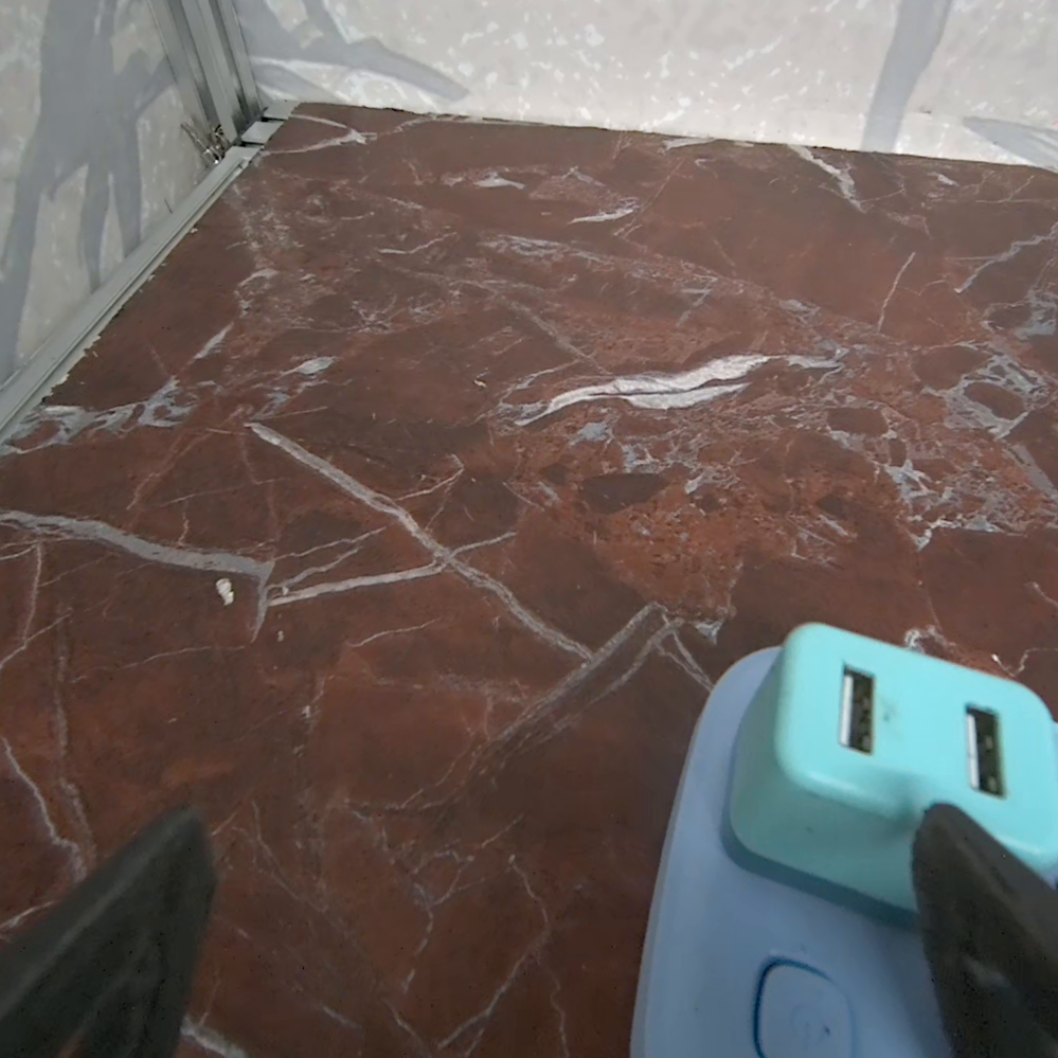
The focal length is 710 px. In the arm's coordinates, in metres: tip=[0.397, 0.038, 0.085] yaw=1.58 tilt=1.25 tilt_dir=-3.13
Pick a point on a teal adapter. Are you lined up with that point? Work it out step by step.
Teal adapter: at (880, 732)
Spot straight below the gripper: (557, 980)
Gap right in the image ~ 0.048 m
Gap up in the image ~ 0.016 m
Image right, in the arm's axes = (cos(yaw), sin(yaw)) = (cos(1.58), sin(1.58)) = (-0.009, 1.000)
Image up, in the arm's axes = (-sin(yaw), cos(yaw)) = (-1.000, -0.009)
Move = gap right * image right + gap up * image up = 0.048 * (-0.009, 1.000) + 0.016 * (-1.000, -0.009) = (-0.016, 0.048) m
Target = tip + move = (0.397, 0.038) + (-0.016, 0.048) = (0.381, 0.086) m
Length of the move = sqrt((-0.016)**2 + 0.048**2) = 0.051 m
Lined up (within 0.02 m)? 0.051 >= 0.02, so no
